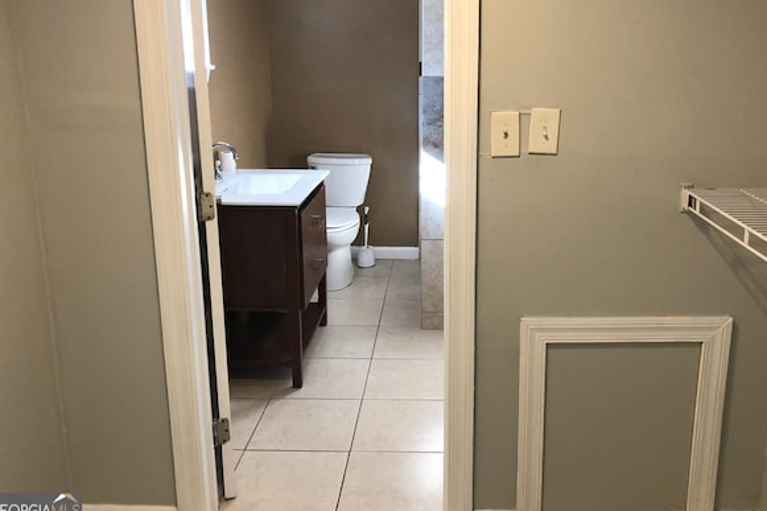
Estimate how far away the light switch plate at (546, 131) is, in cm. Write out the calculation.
Edges: (544, 107), (542, 154)
Physical span ≈ 12.5 cm
Span in the image = √((544 − 542)² + (154 − 107)²) = 47 px
Focal length ≈ 670 px
Depth = focal length × physical span / span in the image = 670 × 12.5 / 47 = 178.2 cm
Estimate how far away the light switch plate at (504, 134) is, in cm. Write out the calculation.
Edges: (505, 111), (504, 157)
Physical span ≈ 12.3 cm
Span in the image = √((505 − 504)² + (157 − 111)²) = 46 px
Depth = focal length × physical span / span in the image = 670 × 12.3 / 46 = 179.2 cm
